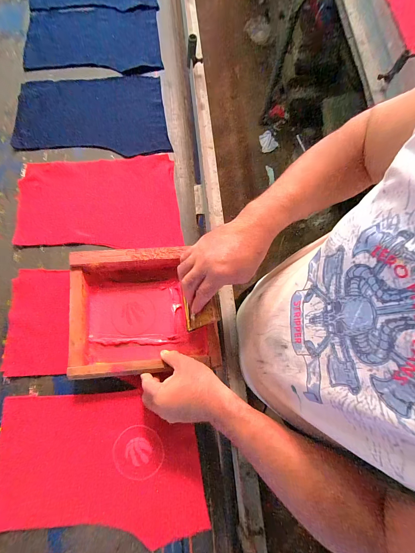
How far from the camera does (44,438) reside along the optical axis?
38.6 cm

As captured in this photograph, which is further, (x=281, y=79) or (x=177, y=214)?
(x=281, y=79)

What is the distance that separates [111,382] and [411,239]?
46.4cm

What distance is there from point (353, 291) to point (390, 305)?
38 millimetres

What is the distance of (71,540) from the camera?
34.5 centimetres

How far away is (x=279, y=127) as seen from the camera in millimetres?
1754

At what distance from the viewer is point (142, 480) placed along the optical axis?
0.375m

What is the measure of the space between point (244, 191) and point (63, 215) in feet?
5.044

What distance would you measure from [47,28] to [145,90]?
398 millimetres

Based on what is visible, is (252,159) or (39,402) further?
(252,159)

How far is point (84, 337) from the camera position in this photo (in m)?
0.406

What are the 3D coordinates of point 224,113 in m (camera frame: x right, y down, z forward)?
(0.100, -1.119, 1.787)

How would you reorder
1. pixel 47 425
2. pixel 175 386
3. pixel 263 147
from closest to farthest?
pixel 175 386 → pixel 47 425 → pixel 263 147

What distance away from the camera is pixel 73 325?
1.319 ft

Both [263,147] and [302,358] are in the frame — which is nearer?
[302,358]

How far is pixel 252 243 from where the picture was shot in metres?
0.346

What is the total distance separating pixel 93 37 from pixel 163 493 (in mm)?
1154

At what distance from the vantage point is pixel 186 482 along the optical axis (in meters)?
0.384

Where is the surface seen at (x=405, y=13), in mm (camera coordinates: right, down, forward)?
(582, -779, 844)

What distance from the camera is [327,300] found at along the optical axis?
0.294m

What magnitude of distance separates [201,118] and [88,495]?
82.1 centimetres

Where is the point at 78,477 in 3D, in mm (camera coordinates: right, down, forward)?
(-224, 348, 372)

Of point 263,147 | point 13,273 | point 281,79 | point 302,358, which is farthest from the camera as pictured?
point 263,147
